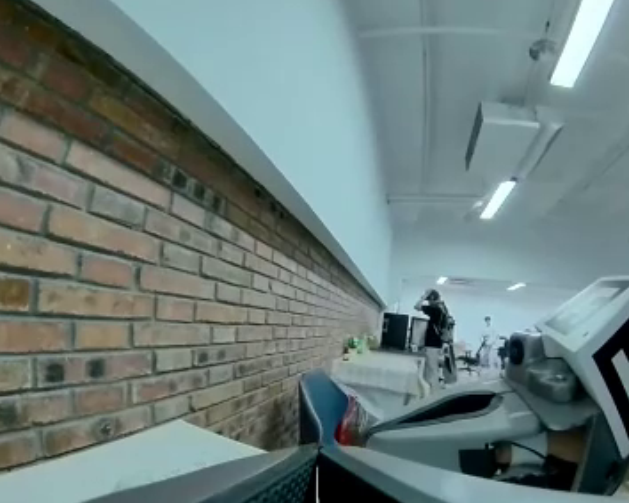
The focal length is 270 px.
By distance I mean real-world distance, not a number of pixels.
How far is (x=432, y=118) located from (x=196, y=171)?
287.0 centimetres

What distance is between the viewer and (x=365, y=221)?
213.0 cm

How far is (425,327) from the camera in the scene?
3.416 meters

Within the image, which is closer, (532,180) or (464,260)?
(532,180)

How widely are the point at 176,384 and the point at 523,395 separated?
66.3cm

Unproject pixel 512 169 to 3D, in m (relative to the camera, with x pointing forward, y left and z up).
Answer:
(2.569, -2.085, 0.972)

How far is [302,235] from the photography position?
51.50 inches

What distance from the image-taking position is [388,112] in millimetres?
2653

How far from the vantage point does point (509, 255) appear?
4.250m

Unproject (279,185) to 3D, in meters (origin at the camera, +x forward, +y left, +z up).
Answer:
(0.850, 0.106, 0.206)

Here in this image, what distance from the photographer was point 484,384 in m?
0.157

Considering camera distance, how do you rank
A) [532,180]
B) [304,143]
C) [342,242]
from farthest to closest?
1. [532,180]
2. [342,242]
3. [304,143]

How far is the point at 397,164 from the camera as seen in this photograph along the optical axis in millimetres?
3444

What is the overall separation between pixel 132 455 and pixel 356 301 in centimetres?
238.7

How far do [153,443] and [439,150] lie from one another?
373.2cm

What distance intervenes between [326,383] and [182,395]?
0.727 metres

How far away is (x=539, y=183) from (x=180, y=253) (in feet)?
14.462

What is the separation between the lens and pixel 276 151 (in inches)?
29.19

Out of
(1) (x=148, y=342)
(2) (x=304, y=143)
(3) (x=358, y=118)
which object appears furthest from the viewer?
(3) (x=358, y=118)

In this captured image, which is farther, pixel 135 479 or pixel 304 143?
pixel 304 143

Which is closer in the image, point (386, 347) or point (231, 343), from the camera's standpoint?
point (231, 343)

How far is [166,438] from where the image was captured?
425 mm

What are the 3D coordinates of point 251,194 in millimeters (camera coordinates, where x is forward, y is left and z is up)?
(895, 205, 191)
